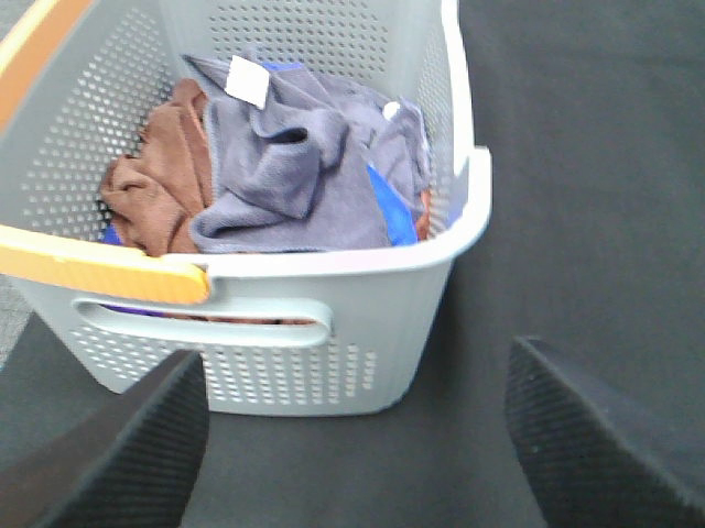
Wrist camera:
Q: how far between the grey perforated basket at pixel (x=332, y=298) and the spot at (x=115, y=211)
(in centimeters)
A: 23.9 centimeters
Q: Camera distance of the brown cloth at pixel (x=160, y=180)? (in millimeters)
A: 420 millimeters
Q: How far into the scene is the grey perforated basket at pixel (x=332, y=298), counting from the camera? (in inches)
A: 9.7 inches
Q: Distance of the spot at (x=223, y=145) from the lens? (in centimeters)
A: 43.9 centimeters
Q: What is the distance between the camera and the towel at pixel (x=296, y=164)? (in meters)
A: 0.361 meters
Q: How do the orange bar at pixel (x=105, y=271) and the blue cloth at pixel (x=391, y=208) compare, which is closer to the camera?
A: the orange bar
